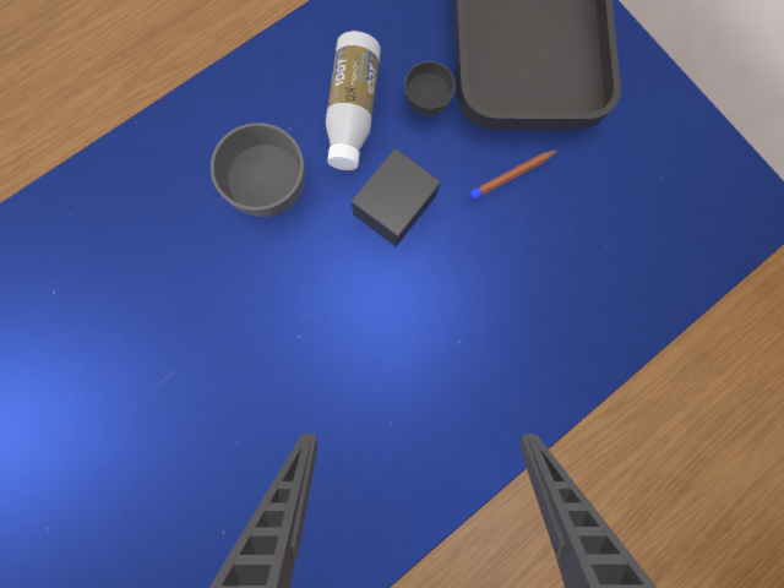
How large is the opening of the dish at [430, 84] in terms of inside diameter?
roughly 2.0in
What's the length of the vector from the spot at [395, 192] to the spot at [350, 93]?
roughly 4.2in
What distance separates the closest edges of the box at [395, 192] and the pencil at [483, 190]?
roughly 1.3in
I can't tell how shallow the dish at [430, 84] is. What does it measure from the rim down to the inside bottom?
roughly 0.6in
